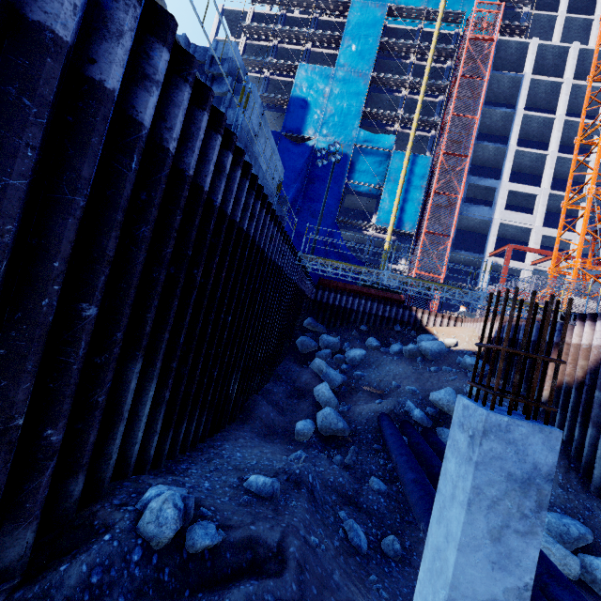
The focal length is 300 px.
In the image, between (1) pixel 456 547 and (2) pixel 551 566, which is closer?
(1) pixel 456 547

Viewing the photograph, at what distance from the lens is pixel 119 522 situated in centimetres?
342

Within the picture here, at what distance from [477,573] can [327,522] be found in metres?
4.35

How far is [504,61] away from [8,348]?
5027 cm

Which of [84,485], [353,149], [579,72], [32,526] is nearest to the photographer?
[32,526]

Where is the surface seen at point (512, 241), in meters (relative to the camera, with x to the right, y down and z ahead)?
(24.29, -6.73, 34.47)

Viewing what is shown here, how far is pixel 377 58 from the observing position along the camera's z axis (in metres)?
33.8

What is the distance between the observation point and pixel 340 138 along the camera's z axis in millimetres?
31703

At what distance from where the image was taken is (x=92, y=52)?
257 centimetres

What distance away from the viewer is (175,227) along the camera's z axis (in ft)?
13.5

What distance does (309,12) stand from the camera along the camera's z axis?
4297cm

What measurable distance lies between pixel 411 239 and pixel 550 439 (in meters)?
31.7

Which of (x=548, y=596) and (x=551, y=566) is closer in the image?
(x=548, y=596)

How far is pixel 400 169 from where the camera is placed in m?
30.7

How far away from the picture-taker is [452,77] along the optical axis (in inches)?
1342

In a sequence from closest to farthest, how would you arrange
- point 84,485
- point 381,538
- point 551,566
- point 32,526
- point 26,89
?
point 26,89, point 32,526, point 84,485, point 551,566, point 381,538

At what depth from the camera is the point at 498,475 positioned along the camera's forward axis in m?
2.50

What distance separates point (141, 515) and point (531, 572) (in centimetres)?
399

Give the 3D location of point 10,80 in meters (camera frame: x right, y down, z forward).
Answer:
(-1.98, -1.51, 2.06)

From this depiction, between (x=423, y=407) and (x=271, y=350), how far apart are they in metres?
7.46

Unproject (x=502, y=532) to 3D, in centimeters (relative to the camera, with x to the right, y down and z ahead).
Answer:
(166, 190, 246)

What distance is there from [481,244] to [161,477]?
39.1m
